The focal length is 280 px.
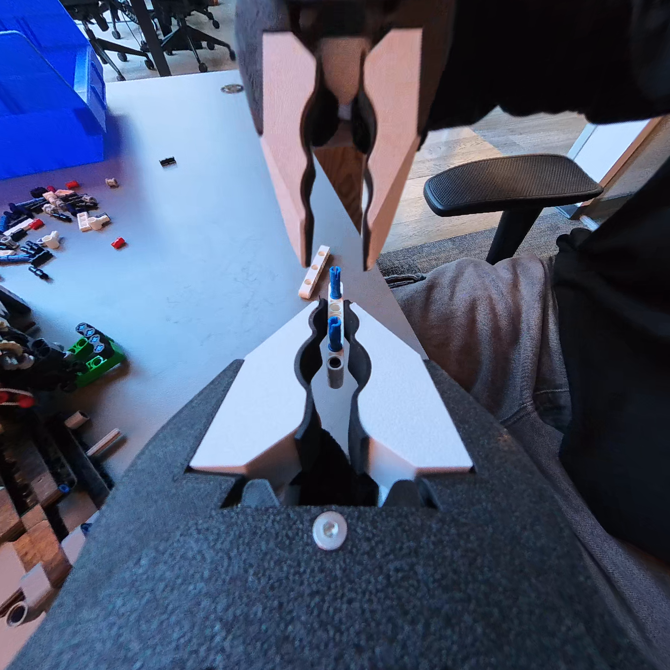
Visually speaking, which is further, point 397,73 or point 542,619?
point 397,73

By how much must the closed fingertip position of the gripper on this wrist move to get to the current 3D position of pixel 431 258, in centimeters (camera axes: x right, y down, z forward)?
(43.1, -32.8, 110.9)

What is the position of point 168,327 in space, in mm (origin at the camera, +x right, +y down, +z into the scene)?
(-119, -6, 201)

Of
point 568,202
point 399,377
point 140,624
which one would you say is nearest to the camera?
point 140,624

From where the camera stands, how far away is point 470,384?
345 millimetres

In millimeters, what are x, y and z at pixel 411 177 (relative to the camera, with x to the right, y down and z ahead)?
(436, -894, 1599)

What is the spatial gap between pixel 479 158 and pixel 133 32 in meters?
3.505

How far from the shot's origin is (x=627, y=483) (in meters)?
0.228

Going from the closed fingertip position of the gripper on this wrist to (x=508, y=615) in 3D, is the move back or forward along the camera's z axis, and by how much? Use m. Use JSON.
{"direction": "back", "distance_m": 0.112}

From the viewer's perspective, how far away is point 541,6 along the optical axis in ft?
0.649

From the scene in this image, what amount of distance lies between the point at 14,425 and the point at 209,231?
18.6 cm

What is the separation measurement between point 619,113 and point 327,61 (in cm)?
28.6

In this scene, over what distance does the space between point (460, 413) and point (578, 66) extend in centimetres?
32.8

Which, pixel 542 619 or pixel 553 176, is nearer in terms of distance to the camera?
pixel 542 619

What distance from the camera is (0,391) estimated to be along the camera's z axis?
0.136 metres

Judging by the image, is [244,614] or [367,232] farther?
[367,232]

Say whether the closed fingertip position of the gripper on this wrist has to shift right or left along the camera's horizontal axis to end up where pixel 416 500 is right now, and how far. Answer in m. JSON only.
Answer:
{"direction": "right", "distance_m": 0.017}

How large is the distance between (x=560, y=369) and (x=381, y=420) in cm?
31.9

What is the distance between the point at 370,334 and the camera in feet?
0.360

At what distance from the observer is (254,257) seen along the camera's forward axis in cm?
23.8

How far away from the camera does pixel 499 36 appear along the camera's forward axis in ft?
0.675

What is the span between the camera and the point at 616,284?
26.5cm

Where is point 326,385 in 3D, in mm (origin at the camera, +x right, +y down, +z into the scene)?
(-5, 32, 179)

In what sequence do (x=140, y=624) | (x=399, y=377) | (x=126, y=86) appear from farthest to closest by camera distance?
(x=126, y=86) > (x=399, y=377) > (x=140, y=624)

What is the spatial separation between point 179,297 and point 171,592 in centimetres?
20.8

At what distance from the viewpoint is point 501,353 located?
33.4cm

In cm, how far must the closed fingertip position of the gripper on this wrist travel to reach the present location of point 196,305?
12.0
